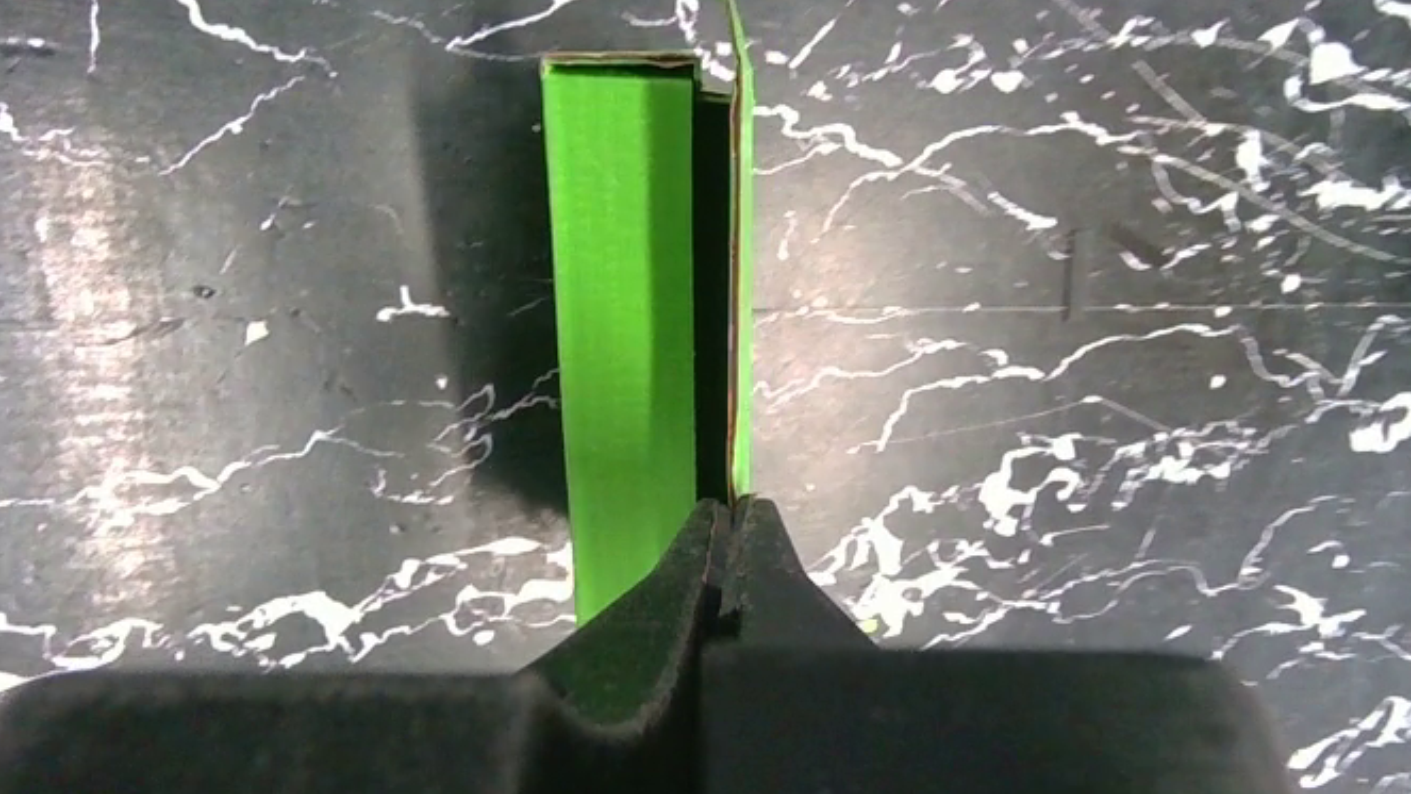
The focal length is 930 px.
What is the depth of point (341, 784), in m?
0.031
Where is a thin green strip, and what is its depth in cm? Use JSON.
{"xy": [611, 105], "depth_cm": 16.1}
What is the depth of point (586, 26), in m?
0.228
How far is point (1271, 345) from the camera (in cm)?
35.4
